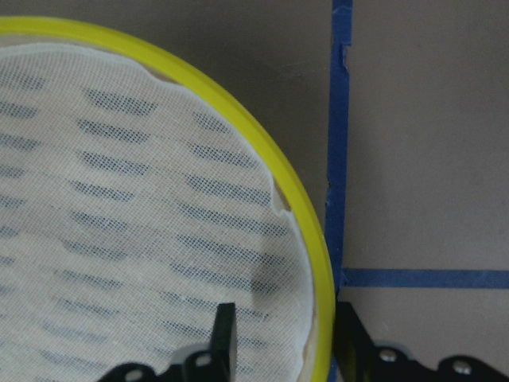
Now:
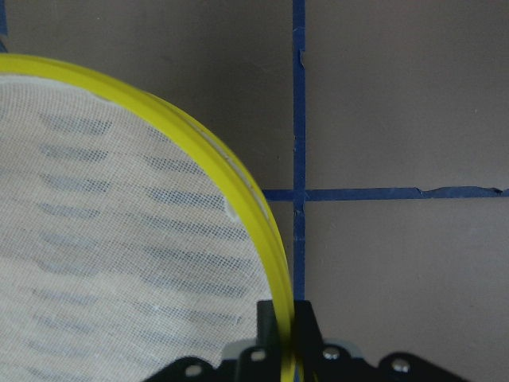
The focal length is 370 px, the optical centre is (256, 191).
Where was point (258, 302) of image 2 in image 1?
moved
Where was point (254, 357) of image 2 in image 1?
on the gripper
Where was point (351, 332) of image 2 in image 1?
out of view
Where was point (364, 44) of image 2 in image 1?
[449, 37]
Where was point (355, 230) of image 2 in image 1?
[419, 335]
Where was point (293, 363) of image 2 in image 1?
moved
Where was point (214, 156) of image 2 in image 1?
moved
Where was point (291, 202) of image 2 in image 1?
hidden
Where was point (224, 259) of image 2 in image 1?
moved
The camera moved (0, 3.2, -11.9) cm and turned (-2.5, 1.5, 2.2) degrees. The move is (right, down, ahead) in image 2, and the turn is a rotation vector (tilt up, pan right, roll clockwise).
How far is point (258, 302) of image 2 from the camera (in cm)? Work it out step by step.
Same point in image 1: it moved, so can't triangulate
Estimated depth: about 15.8 cm
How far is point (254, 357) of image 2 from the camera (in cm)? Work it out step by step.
Same point in image 1: it moves with the camera, so can't triangulate
Estimated depth: about 11.2 cm
